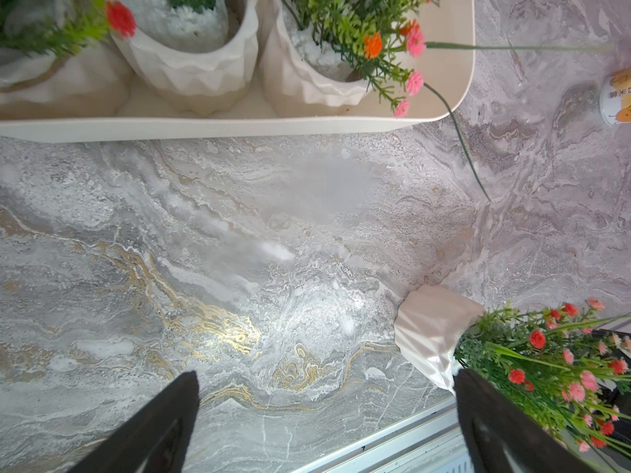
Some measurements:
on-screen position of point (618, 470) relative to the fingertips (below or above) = Below
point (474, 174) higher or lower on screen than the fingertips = Higher
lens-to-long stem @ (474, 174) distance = 0.332 m
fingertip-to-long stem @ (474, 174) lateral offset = Right 0.183 m
